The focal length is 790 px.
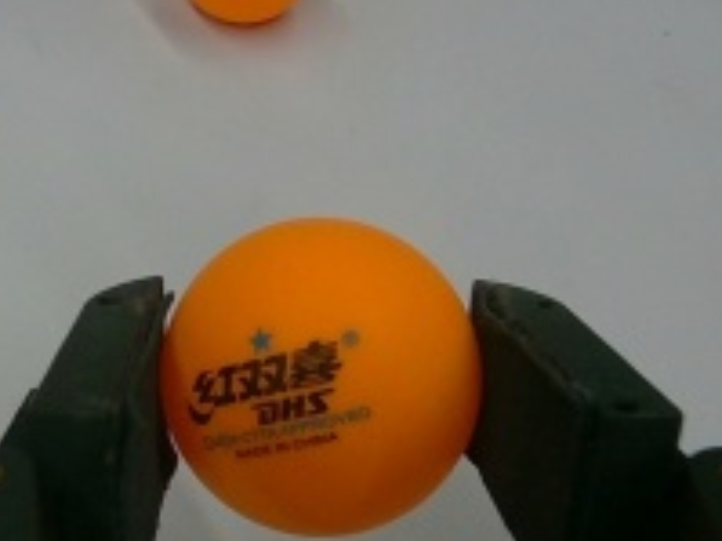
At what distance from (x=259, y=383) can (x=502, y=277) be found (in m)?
0.14

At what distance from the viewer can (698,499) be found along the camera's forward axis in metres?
0.07

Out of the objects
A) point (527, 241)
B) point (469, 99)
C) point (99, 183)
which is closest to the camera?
point (99, 183)

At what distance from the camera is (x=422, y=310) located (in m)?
0.08

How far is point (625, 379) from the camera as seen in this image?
0.07m

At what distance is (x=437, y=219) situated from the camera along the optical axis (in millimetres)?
210

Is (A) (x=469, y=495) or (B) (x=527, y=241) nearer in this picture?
(A) (x=469, y=495)

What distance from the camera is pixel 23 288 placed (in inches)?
6.68

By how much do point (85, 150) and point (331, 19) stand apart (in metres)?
0.09

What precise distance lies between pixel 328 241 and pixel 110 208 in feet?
0.41

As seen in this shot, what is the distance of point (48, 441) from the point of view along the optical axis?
62 millimetres

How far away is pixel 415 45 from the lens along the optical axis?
247 millimetres

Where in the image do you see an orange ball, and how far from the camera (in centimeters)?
(321,375), 7.0 centimeters

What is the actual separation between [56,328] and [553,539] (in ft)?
0.41

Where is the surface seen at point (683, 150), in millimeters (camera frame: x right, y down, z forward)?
(94, -35, 248)

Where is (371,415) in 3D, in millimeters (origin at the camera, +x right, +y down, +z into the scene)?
(1, 13, 71)

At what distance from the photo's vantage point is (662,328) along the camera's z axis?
20.7cm

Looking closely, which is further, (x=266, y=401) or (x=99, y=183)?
(x=99, y=183)
